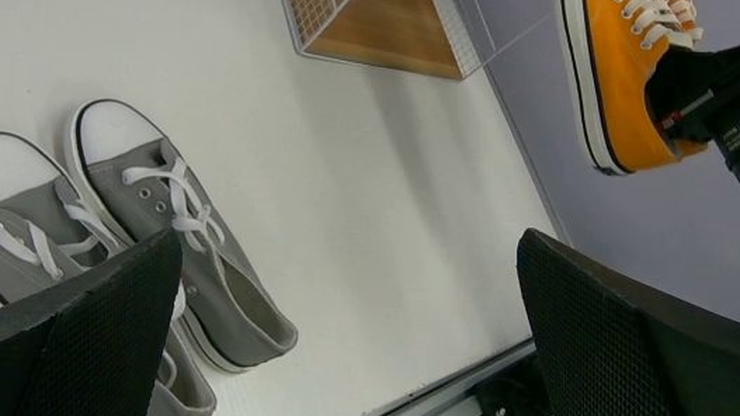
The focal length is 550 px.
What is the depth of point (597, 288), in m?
0.103
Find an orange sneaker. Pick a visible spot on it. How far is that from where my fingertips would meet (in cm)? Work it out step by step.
Where the fingertips would meet: at (348, 246), depth ~ 14.9 cm
Orange sneaker: at (617, 21), depth ~ 46.6 cm
Ahead = object depth - fingertip depth = 46.6 - 14.9 = 31.7 cm
Right of the fingertips ~ 22.1 cm
Down from the fingertips ~ -15.2 cm
Distance = sqrt(ahead**2 + right**2 + down**2) = sqrt(31.7**2 + 22.1**2 + (-15.2)**2) = 41.5 cm
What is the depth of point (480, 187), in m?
0.773
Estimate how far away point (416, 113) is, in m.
0.756
